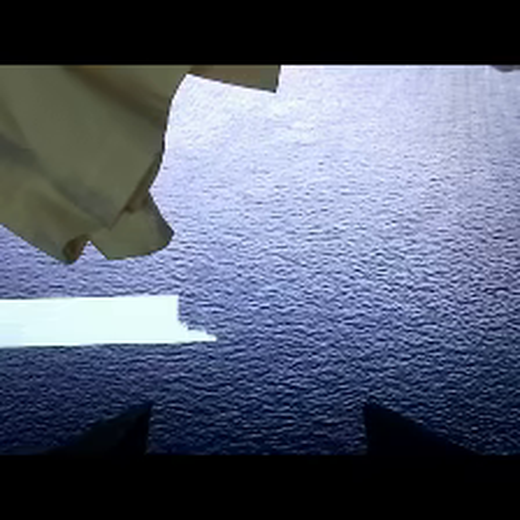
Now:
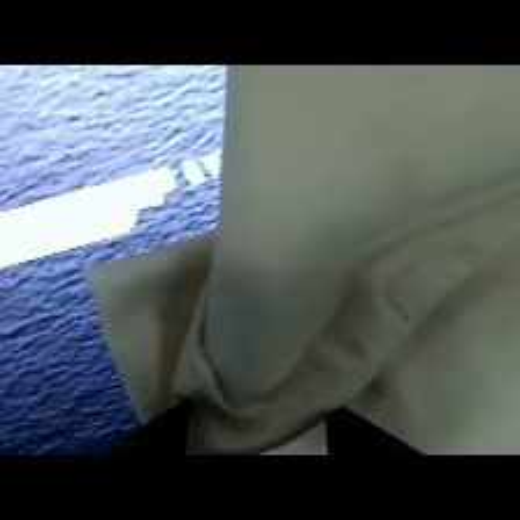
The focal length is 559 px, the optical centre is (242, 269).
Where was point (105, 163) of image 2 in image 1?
[180, 262]
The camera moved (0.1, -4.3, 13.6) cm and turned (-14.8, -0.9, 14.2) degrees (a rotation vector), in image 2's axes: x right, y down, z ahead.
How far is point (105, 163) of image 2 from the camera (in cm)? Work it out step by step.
Match in image 1: (180, 262)
Lens distortion: small
Corrected for the turn = (180, 262) rotated by (14.8, 0.9, -14.2) degrees = (169, 131)
Disparity in x = 169 - 105 = 64 px
Pixels from centre = 169 - 242 = -73 px
Depth = (focal length * move right - pixels from centre * move ahead) / disparity = (559 * 0.1 - (-73) * 13.6) / 64 = (55.9 - (-992.8)) / 64 = 1048.7 / 64 = 16.4 cm
